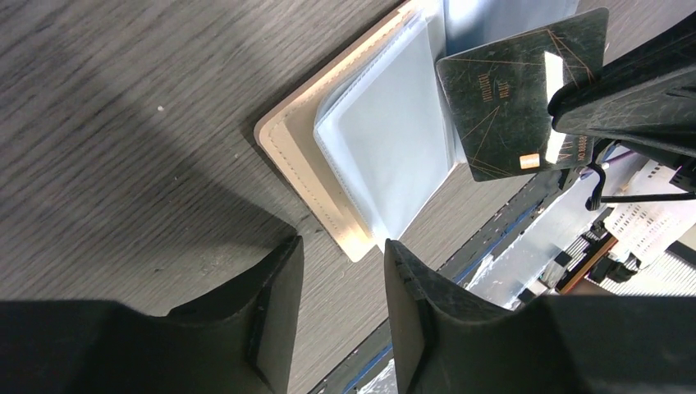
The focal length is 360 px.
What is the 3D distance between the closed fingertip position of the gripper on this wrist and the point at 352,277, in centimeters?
6.4

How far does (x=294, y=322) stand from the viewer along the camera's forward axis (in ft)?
0.394

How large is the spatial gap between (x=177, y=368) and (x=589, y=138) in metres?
0.171

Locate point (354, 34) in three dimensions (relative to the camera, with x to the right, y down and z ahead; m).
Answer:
(0.002, -0.049, 0.106)

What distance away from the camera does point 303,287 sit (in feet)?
0.583

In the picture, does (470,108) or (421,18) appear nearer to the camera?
(421,18)

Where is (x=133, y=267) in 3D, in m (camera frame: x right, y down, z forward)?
(-0.065, 0.021, 0.107)

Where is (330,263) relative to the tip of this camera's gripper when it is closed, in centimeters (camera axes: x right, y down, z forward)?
(-0.6, 1.5, 3.1)

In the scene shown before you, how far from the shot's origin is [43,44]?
0.065 m

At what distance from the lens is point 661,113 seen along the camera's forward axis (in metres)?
0.128

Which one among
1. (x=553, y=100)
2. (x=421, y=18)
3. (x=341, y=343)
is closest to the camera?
(x=421, y=18)

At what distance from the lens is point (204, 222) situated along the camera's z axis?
11.4cm

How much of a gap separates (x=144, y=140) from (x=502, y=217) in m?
0.310

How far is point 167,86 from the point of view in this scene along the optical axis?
83mm

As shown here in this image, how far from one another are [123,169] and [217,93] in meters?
0.030

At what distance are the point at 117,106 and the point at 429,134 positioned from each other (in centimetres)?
11.1

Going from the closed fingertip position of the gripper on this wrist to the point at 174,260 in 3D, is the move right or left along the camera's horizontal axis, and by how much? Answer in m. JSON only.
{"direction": "left", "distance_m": 0.054}

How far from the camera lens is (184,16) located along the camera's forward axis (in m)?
0.076

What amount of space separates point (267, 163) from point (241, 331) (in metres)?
0.064

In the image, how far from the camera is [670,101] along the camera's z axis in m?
0.123

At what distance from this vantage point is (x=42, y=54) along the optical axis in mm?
66

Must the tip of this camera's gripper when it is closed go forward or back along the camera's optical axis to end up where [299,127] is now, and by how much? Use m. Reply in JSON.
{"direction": "back", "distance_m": 0.041}

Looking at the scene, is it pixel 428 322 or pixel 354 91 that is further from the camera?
pixel 354 91

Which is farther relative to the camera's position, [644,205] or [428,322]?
[644,205]

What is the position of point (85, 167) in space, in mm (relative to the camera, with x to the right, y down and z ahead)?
(-61, -7, 82)

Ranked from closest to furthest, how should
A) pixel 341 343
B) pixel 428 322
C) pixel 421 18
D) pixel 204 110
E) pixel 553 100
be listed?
pixel 428 322 → pixel 204 110 → pixel 421 18 → pixel 553 100 → pixel 341 343

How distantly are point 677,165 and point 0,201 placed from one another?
1.541 feet
